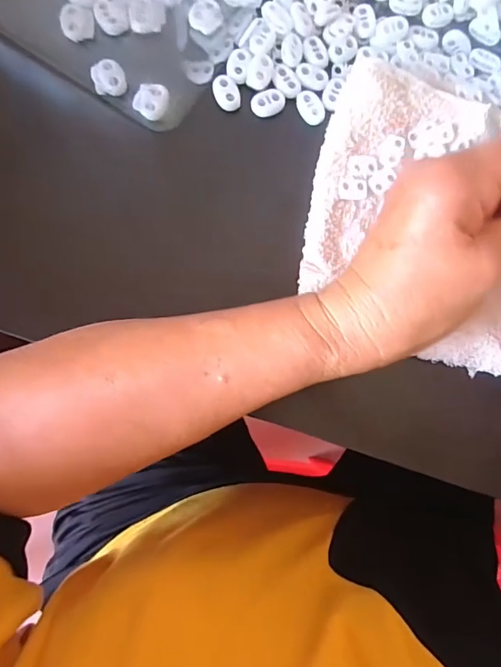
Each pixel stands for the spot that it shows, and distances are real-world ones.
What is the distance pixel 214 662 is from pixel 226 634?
0.015m

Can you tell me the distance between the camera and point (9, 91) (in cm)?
29.5

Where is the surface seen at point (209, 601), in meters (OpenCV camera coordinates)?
(-0.019, 0.127, 0.211)

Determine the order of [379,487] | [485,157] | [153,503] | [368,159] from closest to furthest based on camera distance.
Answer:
[485,157], [368,159], [153,503], [379,487]

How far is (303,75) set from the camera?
308 millimetres

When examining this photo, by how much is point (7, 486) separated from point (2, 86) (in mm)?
240

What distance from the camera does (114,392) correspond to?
8.35 inches

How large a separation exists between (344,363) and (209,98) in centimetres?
19.9

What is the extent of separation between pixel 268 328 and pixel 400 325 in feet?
0.194

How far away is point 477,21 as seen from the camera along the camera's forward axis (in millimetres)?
312

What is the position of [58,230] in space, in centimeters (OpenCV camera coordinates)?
(-12.0, -6.4, 29.9)

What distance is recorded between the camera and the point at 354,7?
0.317 m

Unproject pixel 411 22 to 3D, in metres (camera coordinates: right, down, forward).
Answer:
(0.110, -0.210, 0.317)

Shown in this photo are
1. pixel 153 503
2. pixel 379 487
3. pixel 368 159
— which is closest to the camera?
pixel 368 159

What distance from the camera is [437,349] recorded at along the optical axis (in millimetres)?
280

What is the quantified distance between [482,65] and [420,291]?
224 millimetres

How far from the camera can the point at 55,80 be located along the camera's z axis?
294 millimetres

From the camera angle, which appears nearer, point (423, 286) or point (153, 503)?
point (423, 286)

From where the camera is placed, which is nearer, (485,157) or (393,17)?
(485,157)

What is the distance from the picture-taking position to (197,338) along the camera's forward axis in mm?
219

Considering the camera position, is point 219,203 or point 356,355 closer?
point 356,355

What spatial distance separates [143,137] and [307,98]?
10.9 cm

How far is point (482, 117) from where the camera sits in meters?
0.289
